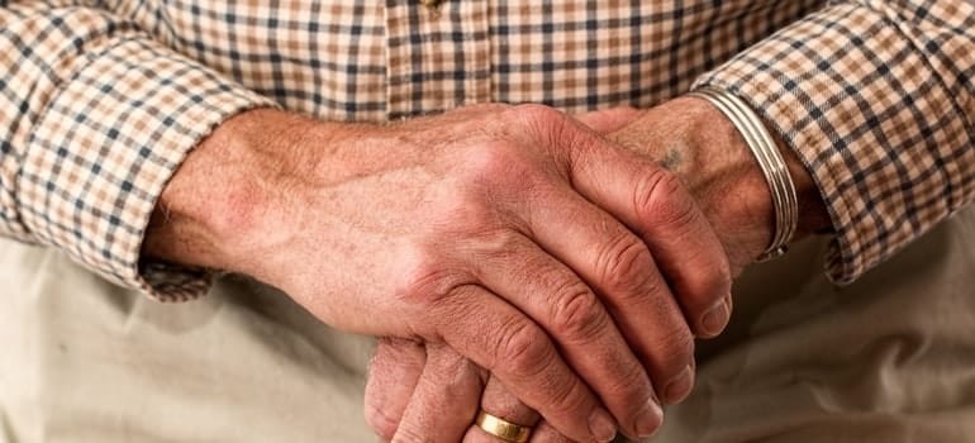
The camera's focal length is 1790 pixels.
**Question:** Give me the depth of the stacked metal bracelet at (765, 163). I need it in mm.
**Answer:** 710

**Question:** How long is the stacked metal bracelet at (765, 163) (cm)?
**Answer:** 6.5

